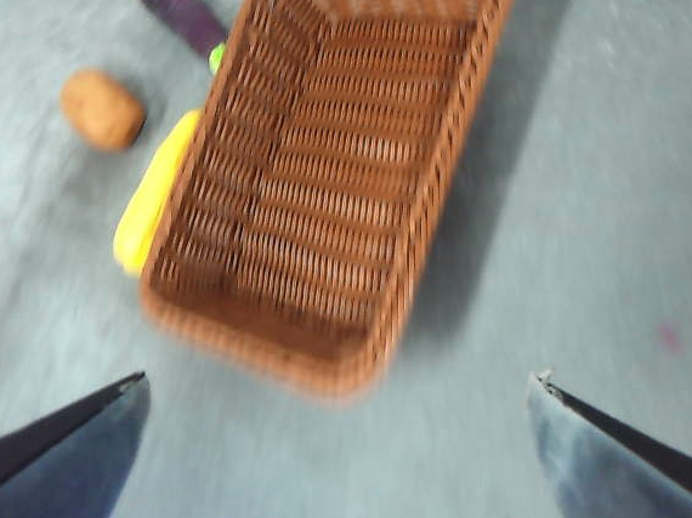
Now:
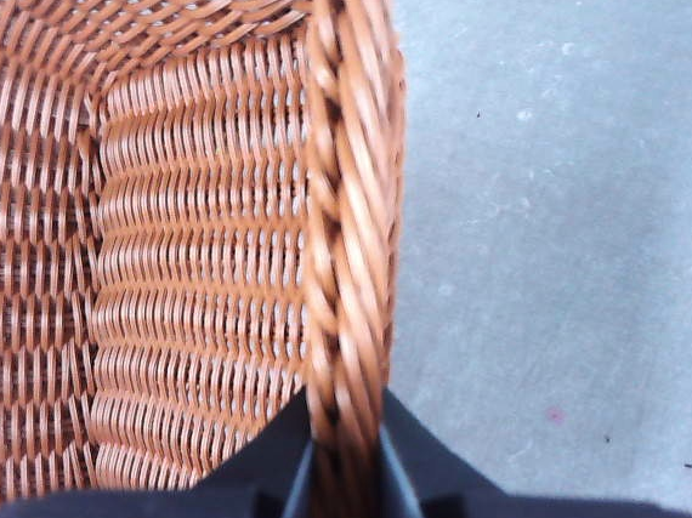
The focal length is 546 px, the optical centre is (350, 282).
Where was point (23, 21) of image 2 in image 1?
out of view
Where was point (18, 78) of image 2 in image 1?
out of view
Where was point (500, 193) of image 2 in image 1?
[571, 47]
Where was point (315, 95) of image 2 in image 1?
moved
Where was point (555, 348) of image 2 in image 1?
[661, 246]
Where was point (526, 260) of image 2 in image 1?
[612, 131]
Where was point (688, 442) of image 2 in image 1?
out of view
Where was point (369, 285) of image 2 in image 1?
moved
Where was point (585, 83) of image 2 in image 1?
out of view
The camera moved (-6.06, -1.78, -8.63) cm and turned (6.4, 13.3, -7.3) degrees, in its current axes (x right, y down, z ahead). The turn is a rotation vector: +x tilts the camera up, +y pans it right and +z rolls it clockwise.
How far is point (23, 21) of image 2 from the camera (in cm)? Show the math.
Same point in image 1: out of view, so can't triangulate
Depth ~ 22.1 cm
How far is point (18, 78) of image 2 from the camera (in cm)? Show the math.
Same point in image 1: out of view, so can't triangulate
Depth ~ 23.3 cm
